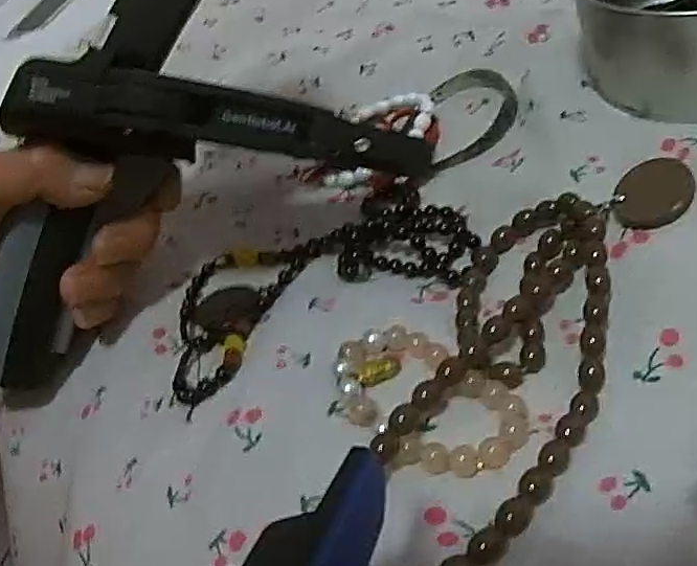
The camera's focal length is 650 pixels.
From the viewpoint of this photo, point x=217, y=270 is 0.290 metres away.
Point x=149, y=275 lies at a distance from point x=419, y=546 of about 0.199 metres.
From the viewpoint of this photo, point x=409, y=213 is 0.262 metres away.
